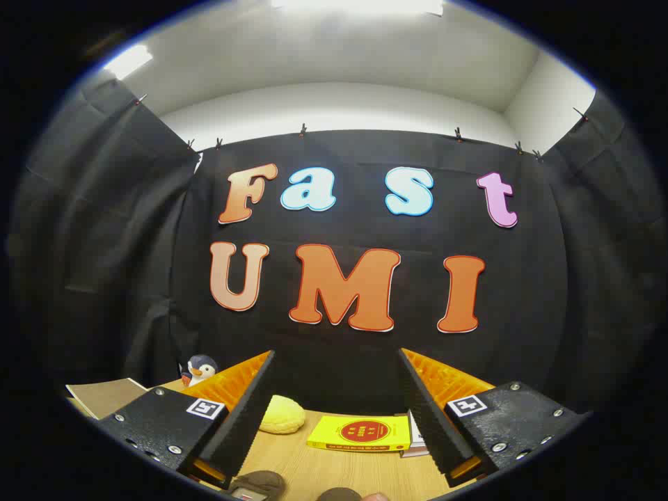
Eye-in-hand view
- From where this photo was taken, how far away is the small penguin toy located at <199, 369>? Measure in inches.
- 20.7 in
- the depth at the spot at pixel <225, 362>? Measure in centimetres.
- 81.9 cm
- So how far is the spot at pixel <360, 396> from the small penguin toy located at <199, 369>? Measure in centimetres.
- 57.2 cm
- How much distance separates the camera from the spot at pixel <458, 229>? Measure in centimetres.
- 78.4 cm
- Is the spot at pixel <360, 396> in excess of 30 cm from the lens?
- Yes
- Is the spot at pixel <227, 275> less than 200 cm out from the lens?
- Yes
